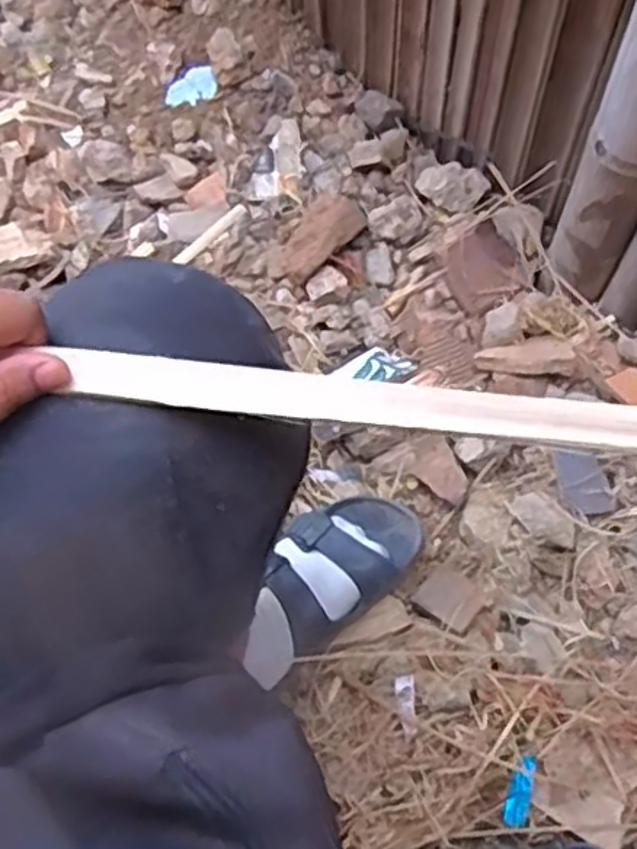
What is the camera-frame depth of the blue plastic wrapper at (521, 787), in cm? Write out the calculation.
Opposite edges: (525, 755), (512, 828)
Actual size parallel to the image plane ≈ 6.5 cm
Size in the image = √((525 - 512)² + (828 - 755)²) = 74 px
Focal length ≈ 830 px
Depth = focal length · actual size / size in the image = 830 · 6.5 / 74 = 72.9 cm
